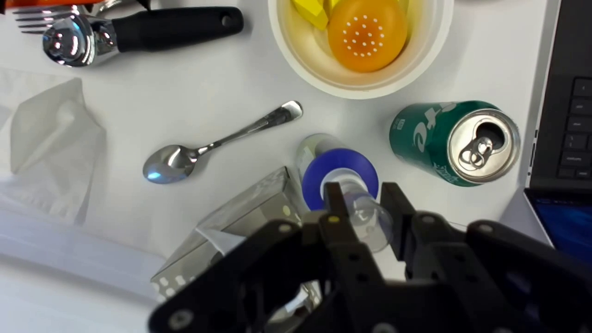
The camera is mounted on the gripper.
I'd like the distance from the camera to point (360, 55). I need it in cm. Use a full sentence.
From the viewpoint of this photo, point (360, 55) is 31.3 cm away.
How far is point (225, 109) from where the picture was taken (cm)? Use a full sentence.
From the lens, point (225, 109) is about 34.9 cm away.
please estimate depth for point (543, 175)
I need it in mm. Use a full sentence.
Point (543, 175) sits 367 mm from the camera.
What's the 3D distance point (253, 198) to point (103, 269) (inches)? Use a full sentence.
Between point (253, 198) and point (103, 269), the distance is 5.6 in.
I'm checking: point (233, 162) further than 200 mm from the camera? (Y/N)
Y
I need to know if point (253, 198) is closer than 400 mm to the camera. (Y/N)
Y
